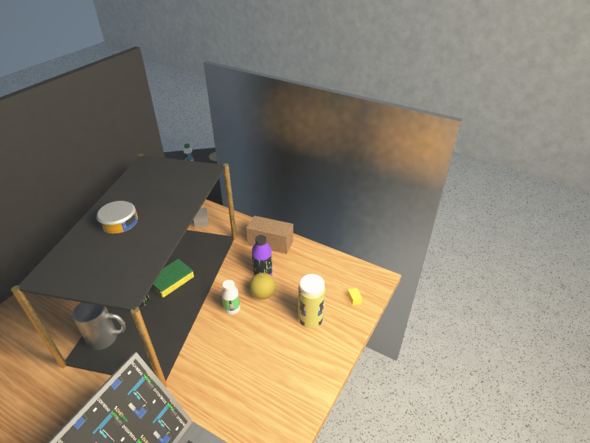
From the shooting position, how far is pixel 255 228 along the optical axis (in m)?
1.29

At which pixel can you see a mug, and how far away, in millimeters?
(97, 328), 1000 millimeters

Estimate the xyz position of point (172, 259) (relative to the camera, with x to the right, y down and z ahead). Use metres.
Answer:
(-0.368, 0.114, 1.283)

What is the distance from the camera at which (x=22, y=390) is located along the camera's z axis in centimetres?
97.0

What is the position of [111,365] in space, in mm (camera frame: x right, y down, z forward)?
(-432, 340, 1011)

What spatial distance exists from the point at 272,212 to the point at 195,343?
86.3 cm

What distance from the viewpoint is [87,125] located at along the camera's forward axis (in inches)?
47.86

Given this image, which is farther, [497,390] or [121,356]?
[497,390]

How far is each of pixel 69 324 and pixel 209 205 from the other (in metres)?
0.58

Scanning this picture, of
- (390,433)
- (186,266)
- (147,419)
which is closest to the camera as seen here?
(147,419)

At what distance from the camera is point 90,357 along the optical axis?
1028mm

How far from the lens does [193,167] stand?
3.869 feet

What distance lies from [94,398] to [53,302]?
511mm

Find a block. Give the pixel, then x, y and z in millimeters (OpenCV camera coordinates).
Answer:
(355,296), at (162, 201, 1153)

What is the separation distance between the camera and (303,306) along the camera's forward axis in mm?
1047

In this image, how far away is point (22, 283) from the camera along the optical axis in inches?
33.68

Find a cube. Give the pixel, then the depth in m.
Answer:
(201, 218), 1.385 m

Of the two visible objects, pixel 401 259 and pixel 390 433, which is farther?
pixel 390 433

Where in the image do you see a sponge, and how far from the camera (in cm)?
[172,277], 118.7 cm

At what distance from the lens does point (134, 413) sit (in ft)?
2.67

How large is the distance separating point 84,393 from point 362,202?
1038mm
